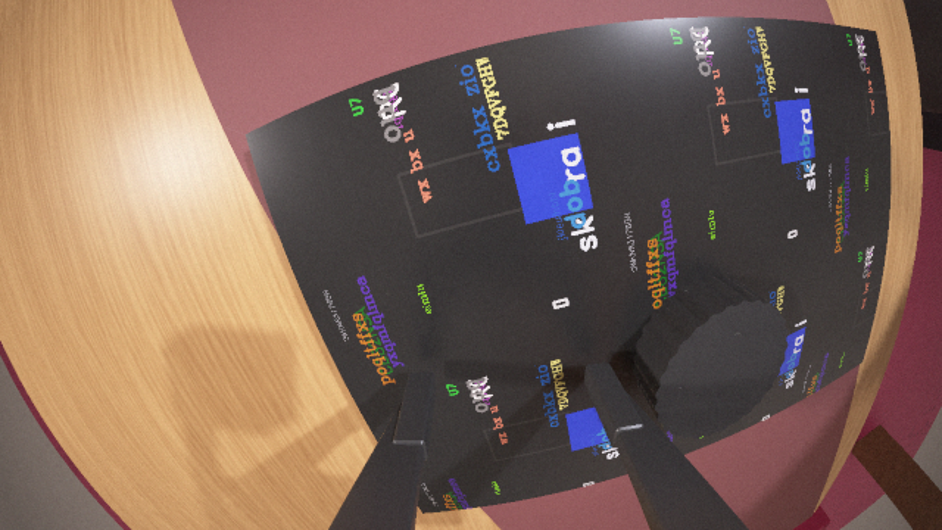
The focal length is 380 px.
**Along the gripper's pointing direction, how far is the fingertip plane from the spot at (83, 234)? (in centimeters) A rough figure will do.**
approximately 2 cm

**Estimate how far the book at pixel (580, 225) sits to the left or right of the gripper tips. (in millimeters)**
19 mm right

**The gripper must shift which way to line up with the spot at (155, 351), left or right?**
left

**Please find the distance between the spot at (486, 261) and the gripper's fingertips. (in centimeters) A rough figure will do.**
approximately 4 cm

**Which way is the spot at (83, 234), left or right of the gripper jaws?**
left

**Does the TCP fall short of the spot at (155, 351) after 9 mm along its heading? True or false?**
true

